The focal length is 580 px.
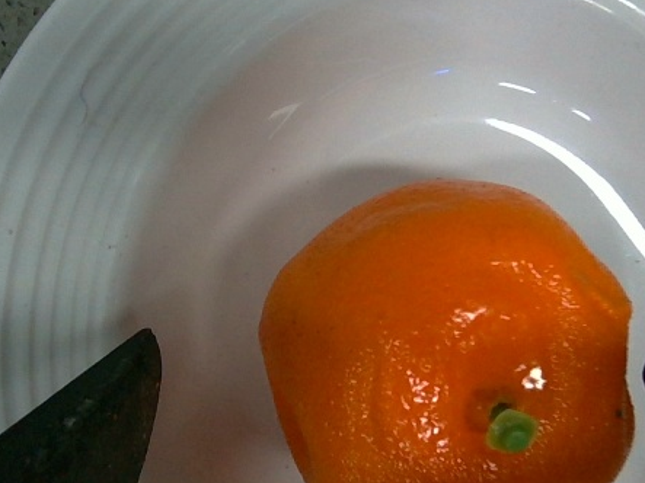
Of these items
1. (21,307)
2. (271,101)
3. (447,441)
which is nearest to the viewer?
(447,441)

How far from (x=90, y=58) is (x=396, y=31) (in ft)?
0.218

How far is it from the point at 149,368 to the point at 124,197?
36 mm

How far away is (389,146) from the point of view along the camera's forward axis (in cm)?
14.6

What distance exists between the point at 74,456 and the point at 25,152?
2.31 inches

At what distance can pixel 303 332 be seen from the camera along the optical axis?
0.325 feet

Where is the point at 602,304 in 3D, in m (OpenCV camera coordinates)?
(0.046, 0.010, 0.093)

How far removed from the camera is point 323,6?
0.125 m

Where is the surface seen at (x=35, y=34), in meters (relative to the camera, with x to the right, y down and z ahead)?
(-0.052, -0.038, 0.107)

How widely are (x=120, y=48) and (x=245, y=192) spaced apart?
1.58 inches

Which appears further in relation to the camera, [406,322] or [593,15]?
[593,15]

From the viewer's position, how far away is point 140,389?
0.093 m

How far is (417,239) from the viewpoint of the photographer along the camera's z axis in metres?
0.097

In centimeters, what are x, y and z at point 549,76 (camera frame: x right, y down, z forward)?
(5.7, -4.1, 14.4)

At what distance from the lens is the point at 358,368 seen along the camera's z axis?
90 mm

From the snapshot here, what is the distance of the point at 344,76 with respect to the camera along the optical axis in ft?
0.444

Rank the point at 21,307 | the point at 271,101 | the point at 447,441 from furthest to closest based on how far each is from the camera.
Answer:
the point at 271,101, the point at 21,307, the point at 447,441

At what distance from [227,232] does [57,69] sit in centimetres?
4.8

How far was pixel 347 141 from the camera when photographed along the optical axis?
0.143m

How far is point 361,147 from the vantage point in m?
0.144

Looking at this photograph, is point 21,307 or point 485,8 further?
point 485,8
